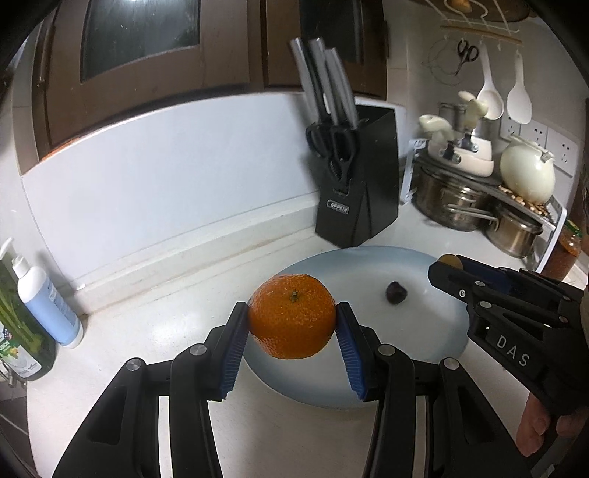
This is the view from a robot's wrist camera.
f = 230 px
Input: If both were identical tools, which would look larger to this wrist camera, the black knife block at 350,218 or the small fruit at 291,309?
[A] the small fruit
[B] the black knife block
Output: A
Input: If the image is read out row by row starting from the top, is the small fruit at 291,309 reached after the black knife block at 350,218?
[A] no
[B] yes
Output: B
